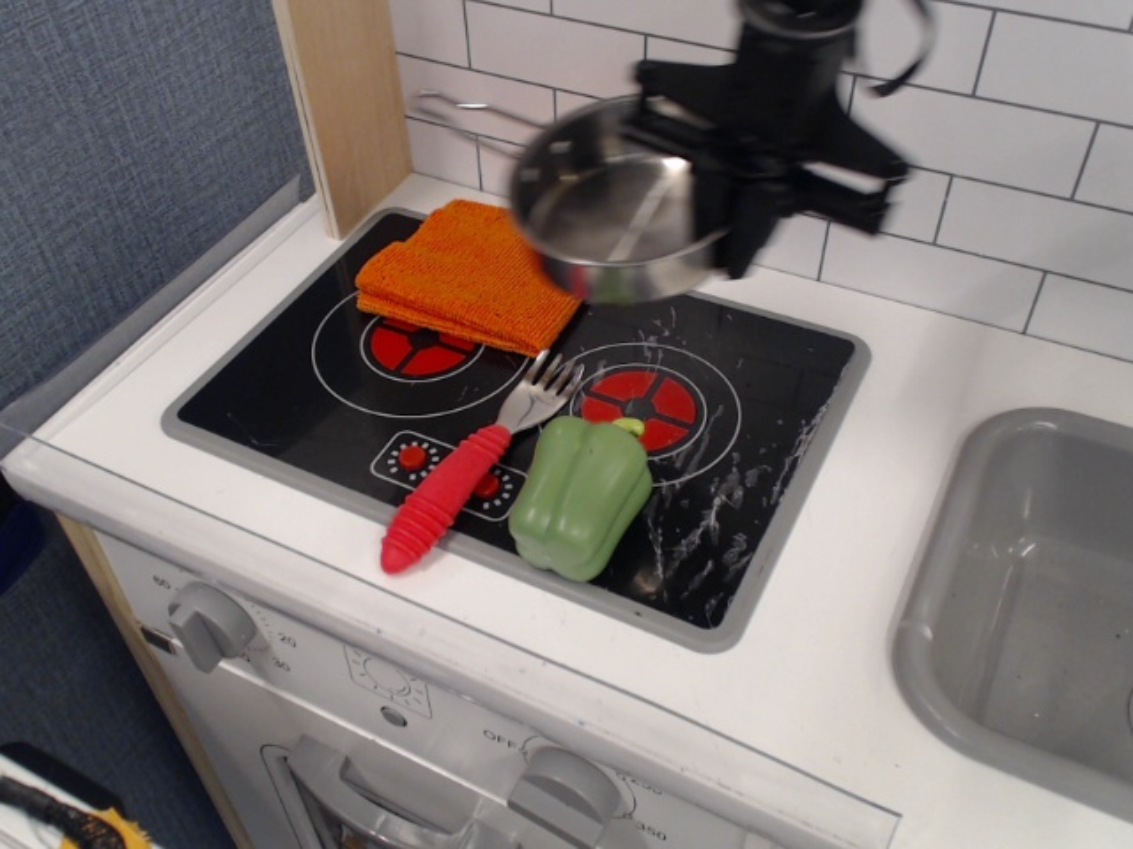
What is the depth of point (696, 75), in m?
0.38
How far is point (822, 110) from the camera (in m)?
0.38
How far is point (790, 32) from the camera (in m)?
0.33
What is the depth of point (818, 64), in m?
0.34
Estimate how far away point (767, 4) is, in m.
0.33
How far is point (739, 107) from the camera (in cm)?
36.3
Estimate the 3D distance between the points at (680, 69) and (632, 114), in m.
0.02
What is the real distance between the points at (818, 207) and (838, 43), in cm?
6.8
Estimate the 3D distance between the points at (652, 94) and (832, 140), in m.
0.07
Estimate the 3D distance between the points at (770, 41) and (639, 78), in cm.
6.5
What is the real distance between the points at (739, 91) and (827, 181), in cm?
5.0
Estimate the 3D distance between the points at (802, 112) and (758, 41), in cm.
3.2
